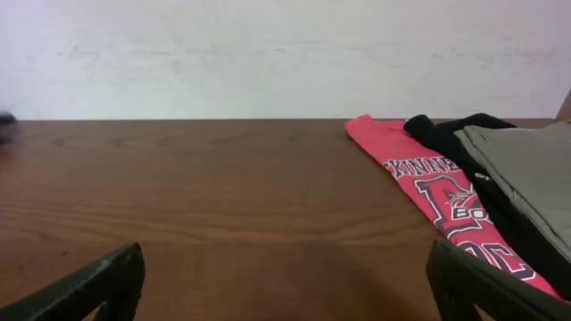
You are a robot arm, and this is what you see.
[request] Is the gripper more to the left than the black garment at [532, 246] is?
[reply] yes
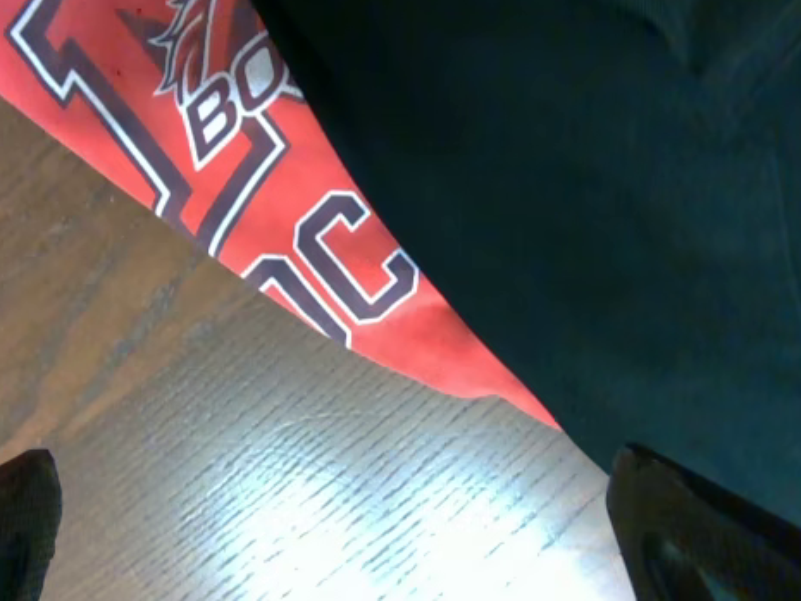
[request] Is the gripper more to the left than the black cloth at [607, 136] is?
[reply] yes
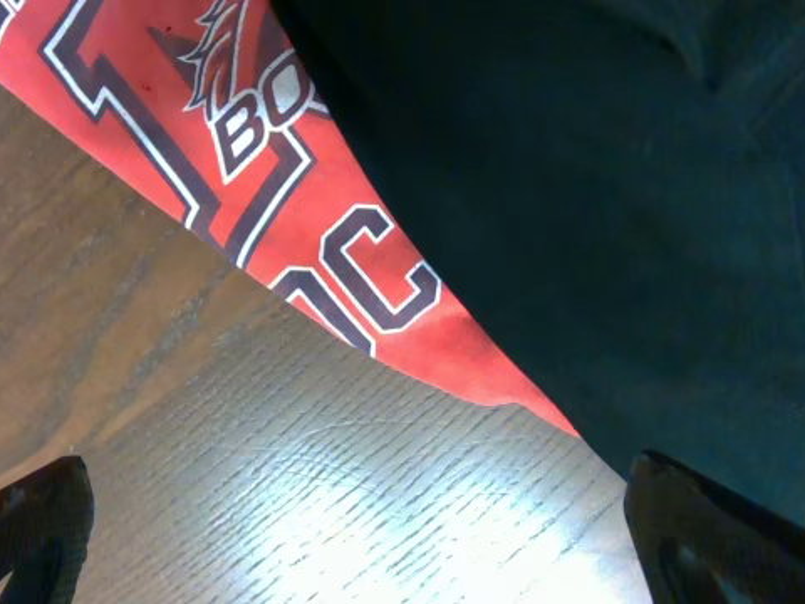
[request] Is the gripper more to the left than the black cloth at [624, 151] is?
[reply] yes
